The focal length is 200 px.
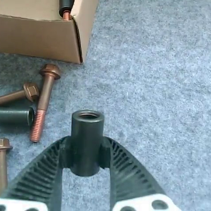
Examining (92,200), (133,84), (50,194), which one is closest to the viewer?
(50,194)

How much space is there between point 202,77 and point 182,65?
23 millimetres

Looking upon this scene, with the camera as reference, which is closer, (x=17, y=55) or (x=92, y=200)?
(x=92, y=200)

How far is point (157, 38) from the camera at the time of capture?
8.55 inches

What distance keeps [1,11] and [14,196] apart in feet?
0.723

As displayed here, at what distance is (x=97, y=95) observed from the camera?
19.8 cm

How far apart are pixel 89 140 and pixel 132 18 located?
168mm

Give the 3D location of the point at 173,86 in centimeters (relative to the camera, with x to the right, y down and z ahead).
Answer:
(6.9, -2.0, 20.1)

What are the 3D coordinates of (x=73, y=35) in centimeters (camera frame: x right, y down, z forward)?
(-2.6, -5.7, 16.3)

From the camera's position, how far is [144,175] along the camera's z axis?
9.2 cm

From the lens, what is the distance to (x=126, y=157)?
106 millimetres

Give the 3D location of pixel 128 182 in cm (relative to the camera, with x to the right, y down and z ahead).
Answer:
(1.0, 3.4, 8.8)

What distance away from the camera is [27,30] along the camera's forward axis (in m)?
0.162

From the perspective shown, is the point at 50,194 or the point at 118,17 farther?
the point at 118,17

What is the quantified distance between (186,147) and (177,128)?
0.76 inches

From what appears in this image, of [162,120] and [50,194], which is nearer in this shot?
[50,194]

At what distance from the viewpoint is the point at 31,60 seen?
21.0cm

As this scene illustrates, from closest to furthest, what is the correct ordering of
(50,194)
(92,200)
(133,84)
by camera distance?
(50,194)
(92,200)
(133,84)

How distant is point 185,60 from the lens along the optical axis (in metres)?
0.209

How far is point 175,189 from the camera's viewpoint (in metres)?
0.171

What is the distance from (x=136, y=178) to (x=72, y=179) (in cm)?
10.0

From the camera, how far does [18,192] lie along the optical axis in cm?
8.1

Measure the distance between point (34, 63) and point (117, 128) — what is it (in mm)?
111
